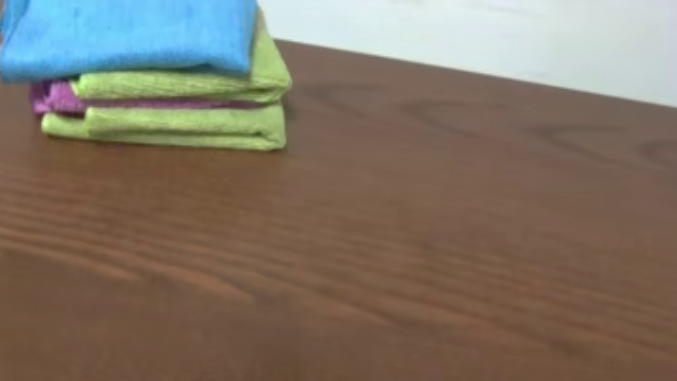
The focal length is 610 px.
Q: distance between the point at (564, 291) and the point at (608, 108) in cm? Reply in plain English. Taking depth into account, the point at (564, 291) and the point at (608, 108) are 29.3 centimeters apart.
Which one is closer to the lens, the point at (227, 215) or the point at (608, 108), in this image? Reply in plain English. Looking at the point at (227, 215) and the point at (608, 108), the camera sits closer to the point at (227, 215).
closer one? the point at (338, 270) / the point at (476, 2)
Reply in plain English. When the point at (338, 270) and the point at (476, 2) are compared by distance to the camera, the closer is the point at (338, 270).
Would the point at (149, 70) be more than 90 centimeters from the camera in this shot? No
